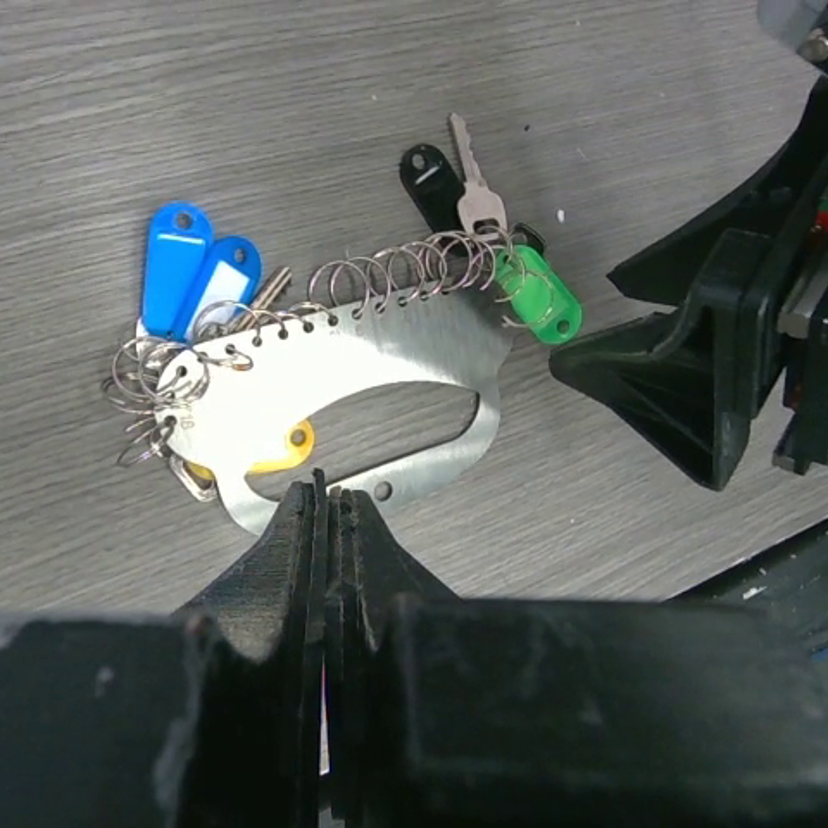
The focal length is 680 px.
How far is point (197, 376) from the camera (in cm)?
23.8
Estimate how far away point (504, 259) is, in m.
0.279
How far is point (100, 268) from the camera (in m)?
0.230
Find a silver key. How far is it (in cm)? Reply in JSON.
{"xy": [478, 207], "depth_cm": 27.7}
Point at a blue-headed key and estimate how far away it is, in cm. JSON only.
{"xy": [180, 232], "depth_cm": 22.9}
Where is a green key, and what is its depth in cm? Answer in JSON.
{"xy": [544, 302], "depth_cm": 28.5}
